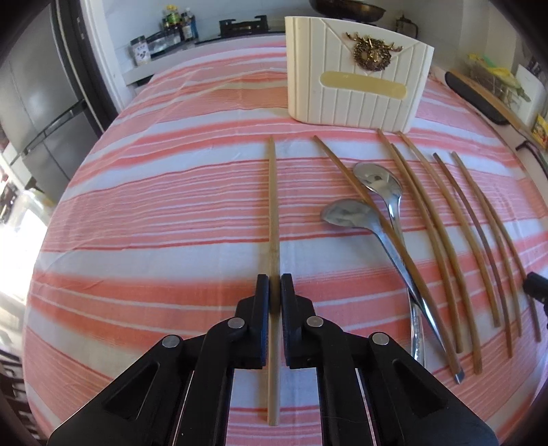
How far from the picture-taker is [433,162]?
0.585ft

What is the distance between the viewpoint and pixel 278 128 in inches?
8.31

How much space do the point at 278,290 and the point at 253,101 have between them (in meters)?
0.25

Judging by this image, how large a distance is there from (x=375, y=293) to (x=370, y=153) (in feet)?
0.45

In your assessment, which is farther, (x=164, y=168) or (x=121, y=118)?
(x=121, y=118)

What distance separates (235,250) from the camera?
0.14 metres

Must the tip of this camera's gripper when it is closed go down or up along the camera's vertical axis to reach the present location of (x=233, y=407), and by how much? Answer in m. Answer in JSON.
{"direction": "down", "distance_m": 0.065}

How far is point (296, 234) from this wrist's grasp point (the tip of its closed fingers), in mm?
36

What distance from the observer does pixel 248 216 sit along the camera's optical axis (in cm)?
15.3

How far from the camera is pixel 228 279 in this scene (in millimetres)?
128

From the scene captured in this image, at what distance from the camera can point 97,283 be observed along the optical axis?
0.13 meters

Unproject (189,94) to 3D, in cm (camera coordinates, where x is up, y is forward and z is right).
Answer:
(23.3, 29.8, -14.6)

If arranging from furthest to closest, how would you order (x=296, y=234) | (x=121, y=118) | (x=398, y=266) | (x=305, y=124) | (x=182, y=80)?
1. (x=182, y=80)
2. (x=121, y=118)
3. (x=305, y=124)
4. (x=296, y=234)
5. (x=398, y=266)

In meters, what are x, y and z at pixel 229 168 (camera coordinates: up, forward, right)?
(0.052, 0.181, -0.038)

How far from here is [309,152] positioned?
0.19 metres

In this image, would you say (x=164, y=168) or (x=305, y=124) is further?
(x=305, y=124)

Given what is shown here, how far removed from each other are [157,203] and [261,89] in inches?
9.24

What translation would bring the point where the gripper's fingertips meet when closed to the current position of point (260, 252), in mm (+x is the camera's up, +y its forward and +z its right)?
(18, 7, -8)

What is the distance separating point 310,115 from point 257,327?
0.21 metres

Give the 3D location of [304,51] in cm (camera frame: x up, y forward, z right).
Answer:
(16.3, 14.6, 3.1)

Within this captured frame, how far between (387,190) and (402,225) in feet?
0.10

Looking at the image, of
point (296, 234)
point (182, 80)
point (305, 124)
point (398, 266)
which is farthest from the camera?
point (182, 80)

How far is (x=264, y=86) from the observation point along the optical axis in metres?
0.28

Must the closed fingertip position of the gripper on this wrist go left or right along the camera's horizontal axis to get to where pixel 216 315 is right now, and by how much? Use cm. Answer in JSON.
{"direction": "left", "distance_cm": 3.3}

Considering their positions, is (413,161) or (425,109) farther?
(425,109)

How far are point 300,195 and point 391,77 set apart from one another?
16.0cm

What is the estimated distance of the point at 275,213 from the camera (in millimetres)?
151
